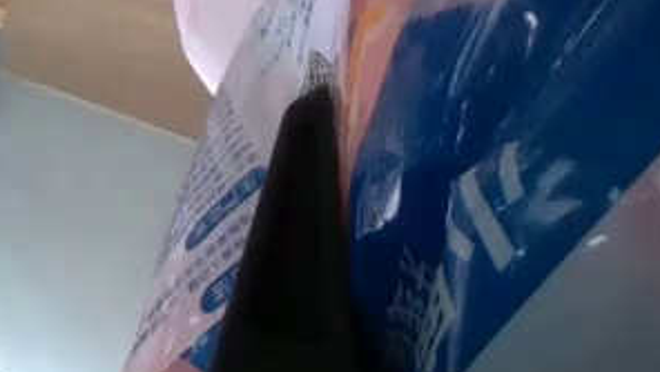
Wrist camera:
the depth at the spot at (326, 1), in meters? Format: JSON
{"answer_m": 0.112}

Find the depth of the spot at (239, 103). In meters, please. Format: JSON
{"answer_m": 0.139}

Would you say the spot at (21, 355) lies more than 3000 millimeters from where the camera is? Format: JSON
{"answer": false}

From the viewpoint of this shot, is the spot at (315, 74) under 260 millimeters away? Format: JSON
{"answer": true}

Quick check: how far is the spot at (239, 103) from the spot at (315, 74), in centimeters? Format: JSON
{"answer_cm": 3.1}

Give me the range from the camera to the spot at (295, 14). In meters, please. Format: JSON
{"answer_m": 0.122}

